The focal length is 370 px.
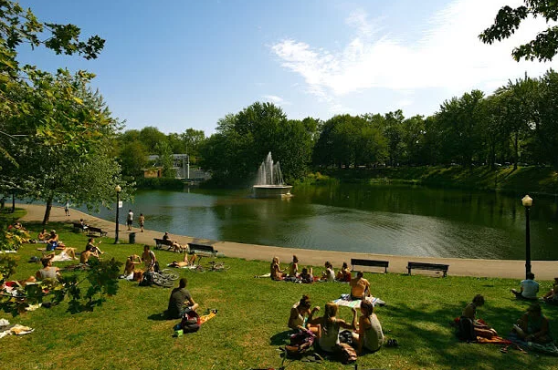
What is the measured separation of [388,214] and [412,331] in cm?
3238

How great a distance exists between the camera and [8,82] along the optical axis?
178 inches

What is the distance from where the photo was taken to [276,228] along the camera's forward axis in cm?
3206

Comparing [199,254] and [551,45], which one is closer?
[551,45]

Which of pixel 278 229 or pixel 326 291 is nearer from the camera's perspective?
pixel 326 291

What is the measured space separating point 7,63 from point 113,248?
18.7 metres

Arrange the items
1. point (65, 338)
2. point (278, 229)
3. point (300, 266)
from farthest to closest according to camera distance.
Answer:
point (278, 229), point (300, 266), point (65, 338)

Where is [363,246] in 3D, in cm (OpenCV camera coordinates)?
(577, 424, 2561)

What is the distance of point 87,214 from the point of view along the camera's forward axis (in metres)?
36.6

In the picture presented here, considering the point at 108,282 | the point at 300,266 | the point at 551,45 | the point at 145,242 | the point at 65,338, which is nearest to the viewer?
the point at 108,282

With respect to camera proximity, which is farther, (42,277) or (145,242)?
(145,242)

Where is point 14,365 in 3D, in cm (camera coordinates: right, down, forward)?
(-521, 356, 728)

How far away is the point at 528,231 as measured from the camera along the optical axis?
16223 mm

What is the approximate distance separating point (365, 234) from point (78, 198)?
70.8 ft

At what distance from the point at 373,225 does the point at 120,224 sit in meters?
22.4

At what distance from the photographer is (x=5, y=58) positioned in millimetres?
4439

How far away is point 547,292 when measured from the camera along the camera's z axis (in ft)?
46.6

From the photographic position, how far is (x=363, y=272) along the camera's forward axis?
56.4 ft

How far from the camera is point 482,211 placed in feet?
137

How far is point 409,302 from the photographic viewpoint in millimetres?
11992

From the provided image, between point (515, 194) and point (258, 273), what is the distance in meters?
61.6

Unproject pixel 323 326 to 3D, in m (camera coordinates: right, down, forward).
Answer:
(0.98, 3.11, 8.17)

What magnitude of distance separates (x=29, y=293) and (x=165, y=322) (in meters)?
6.56
